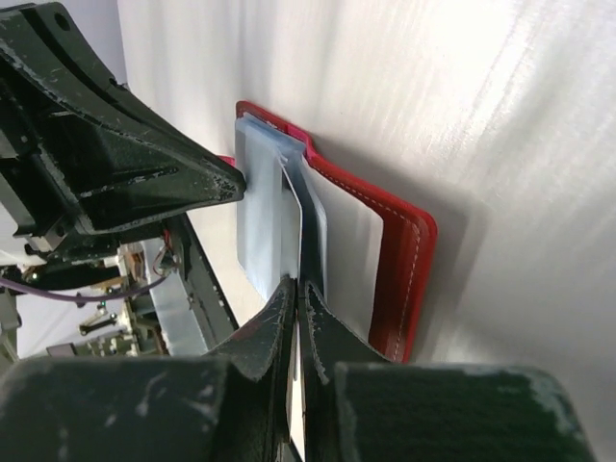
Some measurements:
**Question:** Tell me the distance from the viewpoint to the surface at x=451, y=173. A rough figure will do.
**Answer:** I'd say 0.10 metres.

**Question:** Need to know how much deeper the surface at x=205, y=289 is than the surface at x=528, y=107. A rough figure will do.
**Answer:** The surface at x=205, y=289 sits 0.33 metres further back.

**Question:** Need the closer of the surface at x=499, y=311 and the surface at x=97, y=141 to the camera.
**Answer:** The surface at x=499, y=311 is nearer.

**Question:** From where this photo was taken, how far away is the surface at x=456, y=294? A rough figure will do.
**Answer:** 0.11 metres from the camera.

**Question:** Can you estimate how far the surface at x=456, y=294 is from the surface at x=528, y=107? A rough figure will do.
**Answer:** approx 0.05 metres

